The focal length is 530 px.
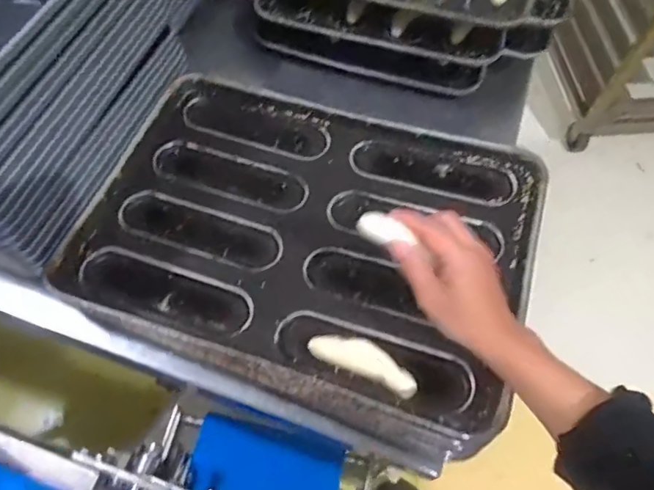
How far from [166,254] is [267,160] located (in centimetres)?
19.0

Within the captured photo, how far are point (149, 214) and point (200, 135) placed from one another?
146 mm

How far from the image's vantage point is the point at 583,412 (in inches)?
15.85

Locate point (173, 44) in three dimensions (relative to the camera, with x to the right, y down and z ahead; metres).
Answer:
(-0.222, -0.290, 0.753)

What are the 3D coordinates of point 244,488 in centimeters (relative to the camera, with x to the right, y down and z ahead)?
(-11.3, 33.2, 71.4)

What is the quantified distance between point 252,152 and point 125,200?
0.594 ft

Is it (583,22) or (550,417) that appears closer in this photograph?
(550,417)

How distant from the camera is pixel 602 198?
204.7 centimetres

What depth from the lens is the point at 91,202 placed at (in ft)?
2.128

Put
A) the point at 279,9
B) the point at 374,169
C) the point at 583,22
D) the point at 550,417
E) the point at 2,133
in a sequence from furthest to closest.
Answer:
the point at 583,22, the point at 279,9, the point at 374,169, the point at 2,133, the point at 550,417

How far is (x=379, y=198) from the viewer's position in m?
0.681

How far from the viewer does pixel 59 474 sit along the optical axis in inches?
25.40

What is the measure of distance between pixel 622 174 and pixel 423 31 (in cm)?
156.1

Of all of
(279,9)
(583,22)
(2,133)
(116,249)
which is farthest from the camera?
(583,22)

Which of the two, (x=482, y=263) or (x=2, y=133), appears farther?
(x=2, y=133)

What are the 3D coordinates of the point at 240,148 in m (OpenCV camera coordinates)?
(-0.121, -0.135, 0.729)

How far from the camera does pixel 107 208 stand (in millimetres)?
658

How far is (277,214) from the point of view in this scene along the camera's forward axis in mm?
673

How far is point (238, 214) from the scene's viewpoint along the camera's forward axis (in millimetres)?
669

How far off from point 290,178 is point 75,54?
0.293 meters

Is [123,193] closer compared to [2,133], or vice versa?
[2,133]

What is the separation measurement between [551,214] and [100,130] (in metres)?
1.899

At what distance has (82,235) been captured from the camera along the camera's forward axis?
2.089 ft
